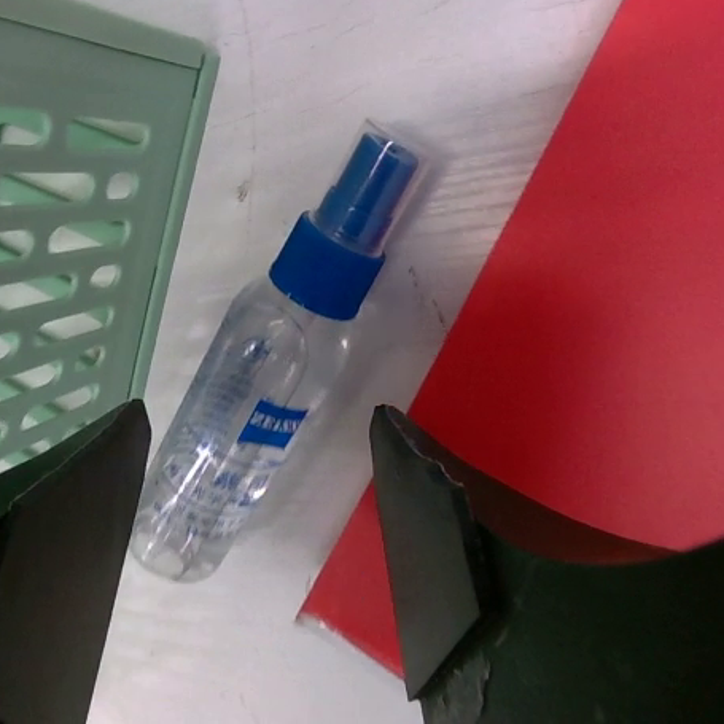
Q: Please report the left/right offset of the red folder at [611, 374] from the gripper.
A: right by 7.3cm
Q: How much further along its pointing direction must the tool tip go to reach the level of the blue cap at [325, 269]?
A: 1.7cm
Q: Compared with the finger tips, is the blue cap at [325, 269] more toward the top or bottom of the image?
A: top
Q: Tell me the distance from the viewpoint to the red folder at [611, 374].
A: 12.6cm
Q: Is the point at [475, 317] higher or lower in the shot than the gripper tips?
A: higher
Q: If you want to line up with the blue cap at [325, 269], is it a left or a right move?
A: right
